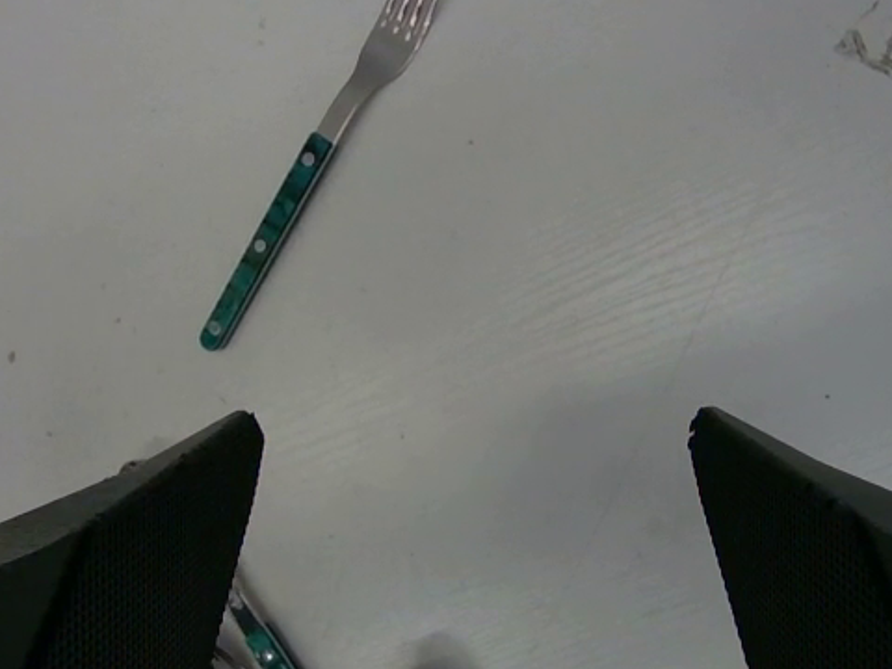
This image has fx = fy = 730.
Along the approach axis, how far is the teal-handled fork at column 404, row 23 ahead of the jaws? Reply in plain English.
=> The teal-handled fork at column 404, row 23 is 236 mm ahead.
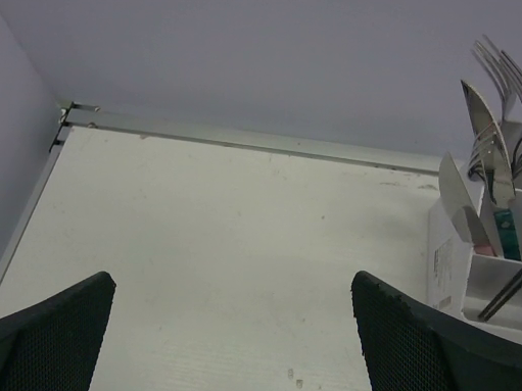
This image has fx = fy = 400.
Along the approach axis, how far is the knife at column 458, row 204 ahead of the jaws? Reply in plain English.
=> The knife at column 458, row 204 is 105 mm ahead.
